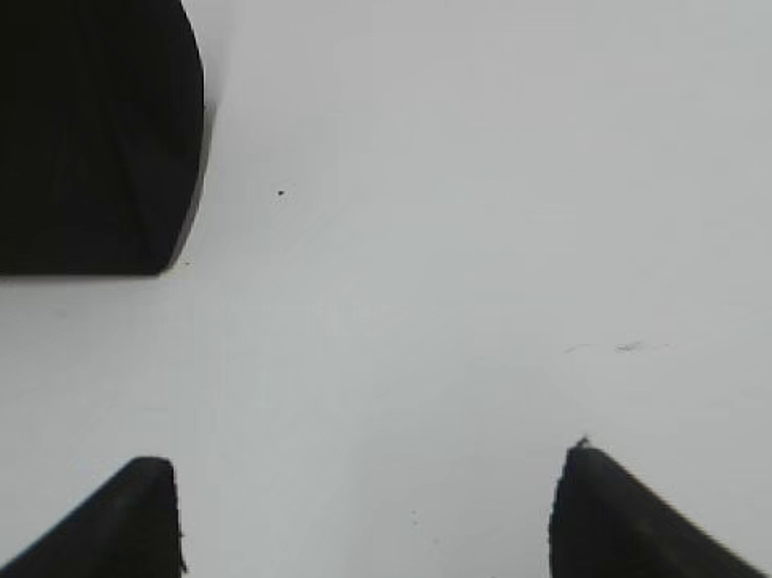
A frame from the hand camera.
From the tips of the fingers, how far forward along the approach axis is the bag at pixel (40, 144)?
27.7 cm
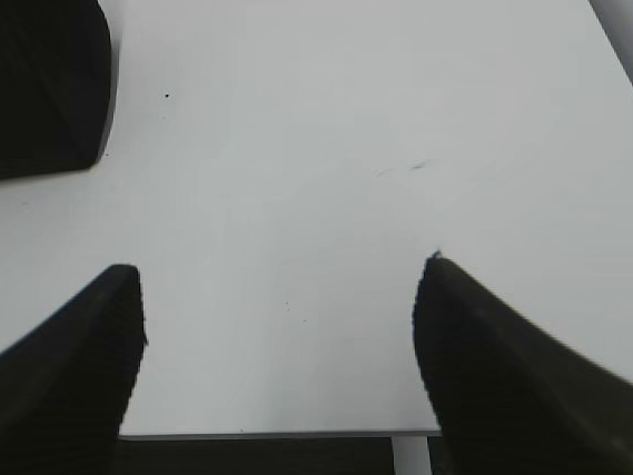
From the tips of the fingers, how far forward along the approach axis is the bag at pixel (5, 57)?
25.8 cm
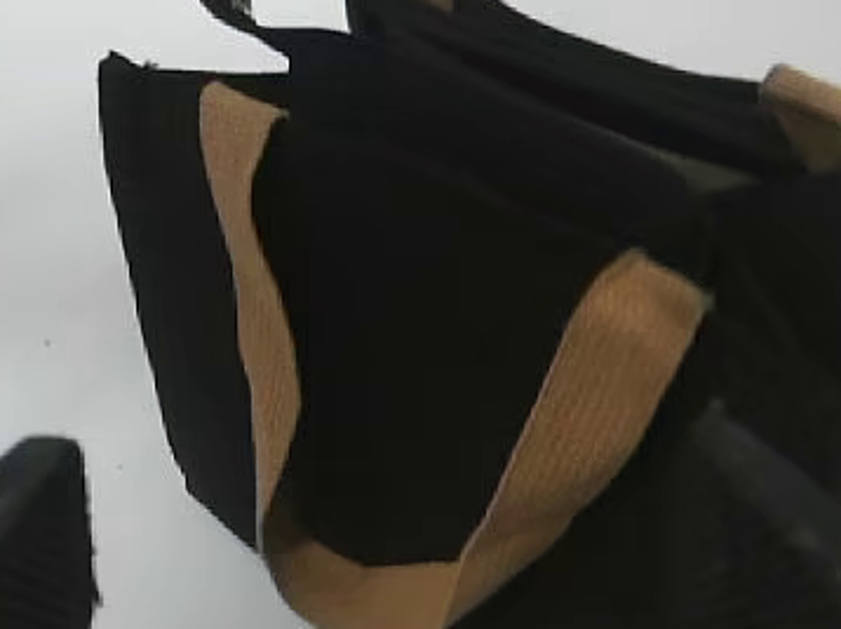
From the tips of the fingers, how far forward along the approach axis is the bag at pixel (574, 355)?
12.6 cm
